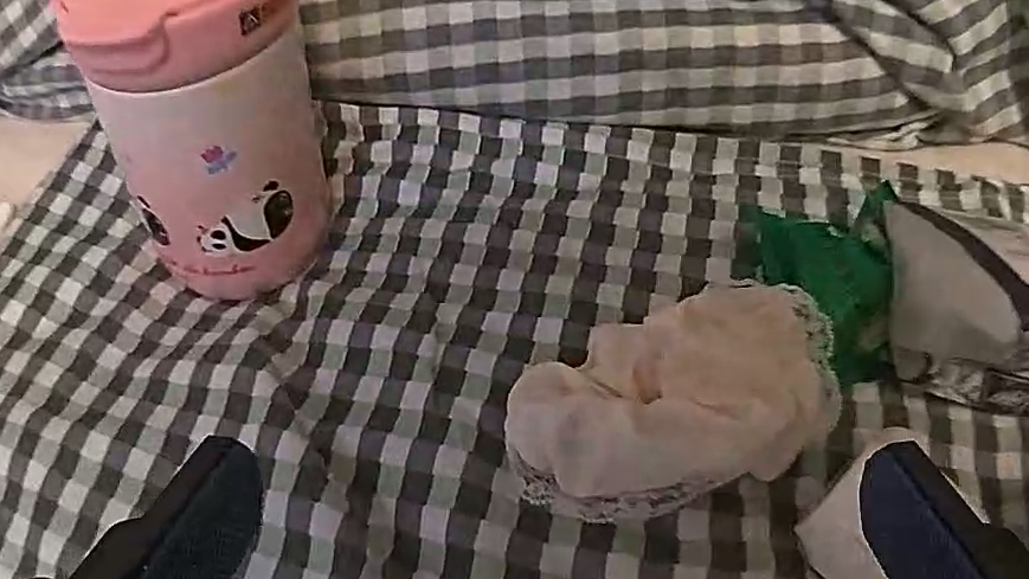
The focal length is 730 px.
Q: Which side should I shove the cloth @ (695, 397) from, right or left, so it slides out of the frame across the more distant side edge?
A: right
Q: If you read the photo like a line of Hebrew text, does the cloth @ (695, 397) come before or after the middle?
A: before
